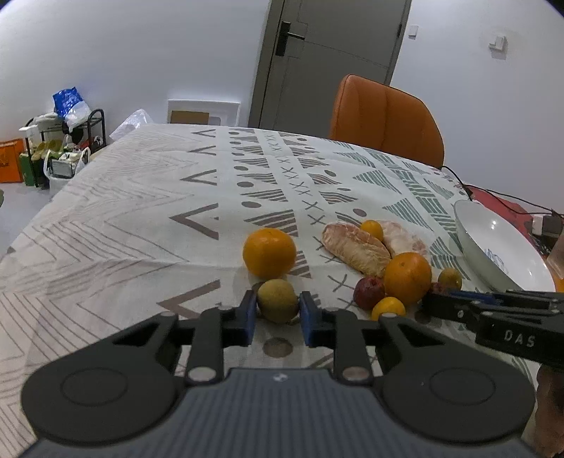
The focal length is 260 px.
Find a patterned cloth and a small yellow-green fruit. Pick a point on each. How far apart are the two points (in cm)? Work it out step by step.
Patterned cloth: at (141, 211), depth ~ 21.6 cm
Small yellow-green fruit: at (277, 305), depth ~ 14.2 cm
Difference in the image plane ~ 13.9 cm
Depth difference = 21.6 - 14.2 = 7.4 cm
Total distance = sqrt(difference in the image plane**2 + depth difference**2) = sqrt(13.9**2 + 7.4**2) = 15.7 cm
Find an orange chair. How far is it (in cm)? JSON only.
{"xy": [386, 120], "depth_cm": 75.6}
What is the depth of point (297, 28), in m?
1.206
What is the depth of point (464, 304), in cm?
14.2
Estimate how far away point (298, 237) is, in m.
0.236
